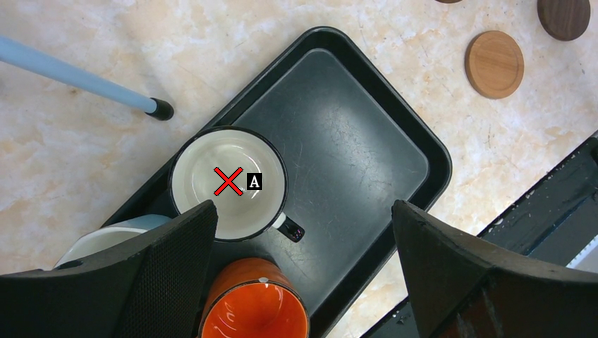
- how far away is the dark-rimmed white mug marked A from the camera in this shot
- I'd say 24.2 cm.
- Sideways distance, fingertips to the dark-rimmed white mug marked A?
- Roughly 6.0 cm to the left.
